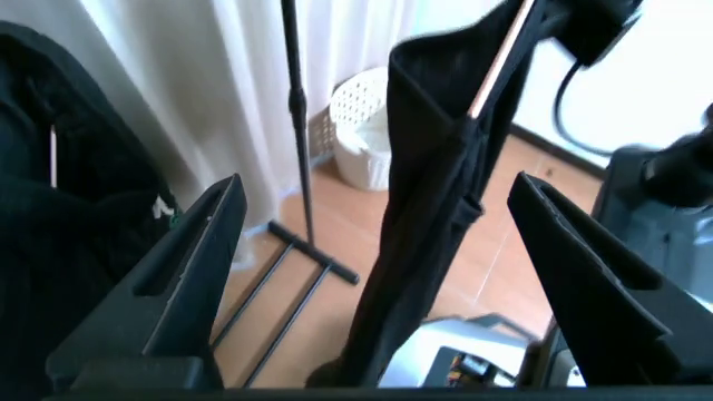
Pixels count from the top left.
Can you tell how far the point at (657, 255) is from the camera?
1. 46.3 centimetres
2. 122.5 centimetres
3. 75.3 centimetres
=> 1
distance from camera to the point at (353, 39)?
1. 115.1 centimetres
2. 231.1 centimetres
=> 1
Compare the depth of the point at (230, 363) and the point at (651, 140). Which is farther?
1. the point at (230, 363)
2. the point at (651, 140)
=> 2
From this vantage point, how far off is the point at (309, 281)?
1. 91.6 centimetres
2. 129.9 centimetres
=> 2
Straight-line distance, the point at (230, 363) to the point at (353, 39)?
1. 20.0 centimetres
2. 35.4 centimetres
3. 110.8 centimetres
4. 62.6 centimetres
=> 3
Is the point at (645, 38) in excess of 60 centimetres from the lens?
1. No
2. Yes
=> 2
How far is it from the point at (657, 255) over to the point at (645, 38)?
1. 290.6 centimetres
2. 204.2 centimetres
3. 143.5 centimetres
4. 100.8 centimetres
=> 4
